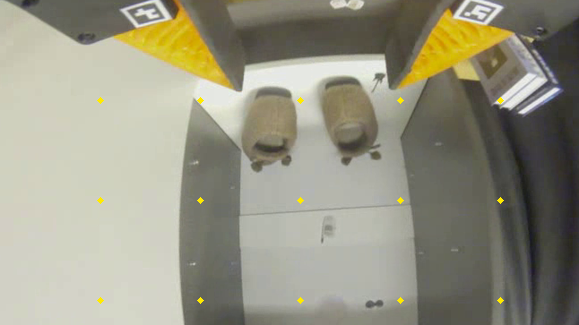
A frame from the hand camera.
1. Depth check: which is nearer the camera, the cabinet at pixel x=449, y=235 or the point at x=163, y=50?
The point at x=163, y=50
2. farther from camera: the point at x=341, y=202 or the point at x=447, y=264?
The point at x=341, y=202
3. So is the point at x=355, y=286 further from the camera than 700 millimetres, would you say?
No
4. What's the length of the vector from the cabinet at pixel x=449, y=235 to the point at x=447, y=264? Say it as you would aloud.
Forty-six millimetres
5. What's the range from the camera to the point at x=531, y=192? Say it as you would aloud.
Six hundred sixty-seven millimetres
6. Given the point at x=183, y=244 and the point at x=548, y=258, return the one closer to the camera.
The point at x=183, y=244
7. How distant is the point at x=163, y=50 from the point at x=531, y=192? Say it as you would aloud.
Nine hundred seventy millimetres
